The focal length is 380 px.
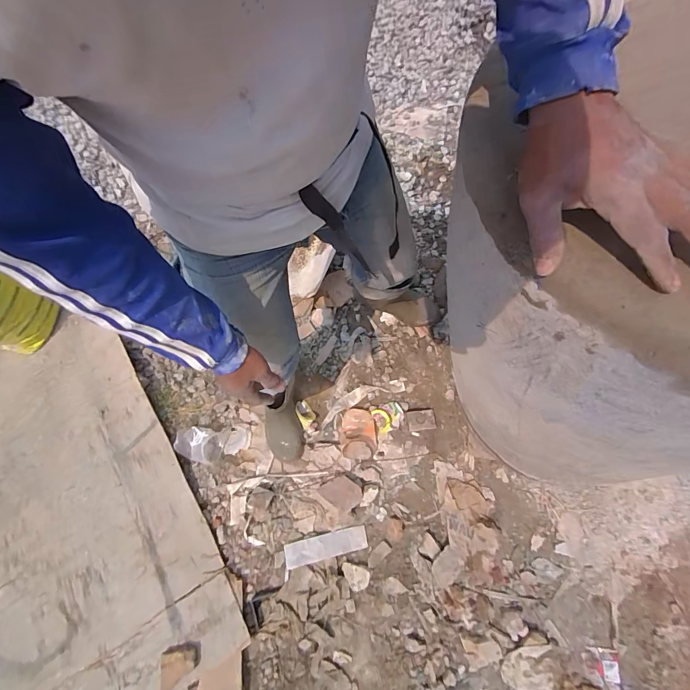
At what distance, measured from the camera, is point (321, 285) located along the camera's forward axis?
1.266m

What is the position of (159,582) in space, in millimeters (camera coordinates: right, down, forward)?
(-484, 621, 979)

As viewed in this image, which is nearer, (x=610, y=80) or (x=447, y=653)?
(x=610, y=80)

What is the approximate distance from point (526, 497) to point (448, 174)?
3.629 ft

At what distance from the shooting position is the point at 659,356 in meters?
0.287

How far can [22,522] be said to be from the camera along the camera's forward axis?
3.370ft

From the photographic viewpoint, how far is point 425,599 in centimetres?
100.4

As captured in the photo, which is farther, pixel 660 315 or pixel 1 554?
pixel 1 554

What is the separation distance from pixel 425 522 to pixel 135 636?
79.7 cm

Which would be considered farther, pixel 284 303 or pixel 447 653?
pixel 447 653

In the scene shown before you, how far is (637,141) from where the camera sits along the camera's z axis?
0.830 ft

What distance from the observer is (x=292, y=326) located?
71.1 cm

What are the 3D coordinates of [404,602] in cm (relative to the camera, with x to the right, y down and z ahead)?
(16.0, 69.0, 100.5)

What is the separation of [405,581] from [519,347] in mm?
879

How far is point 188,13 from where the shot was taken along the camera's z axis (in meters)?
0.180

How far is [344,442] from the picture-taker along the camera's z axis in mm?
1127

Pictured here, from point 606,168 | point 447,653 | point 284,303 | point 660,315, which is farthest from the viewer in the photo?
point 447,653

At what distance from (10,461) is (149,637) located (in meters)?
0.640

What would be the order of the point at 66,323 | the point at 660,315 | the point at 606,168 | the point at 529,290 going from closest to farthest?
the point at 606,168 < the point at 660,315 < the point at 529,290 < the point at 66,323

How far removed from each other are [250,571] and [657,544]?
1110mm

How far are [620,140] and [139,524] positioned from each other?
1253 millimetres

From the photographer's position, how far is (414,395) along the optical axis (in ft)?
3.915

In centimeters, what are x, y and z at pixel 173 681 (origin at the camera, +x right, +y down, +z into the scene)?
(-41.1, 80.8, 90.1)
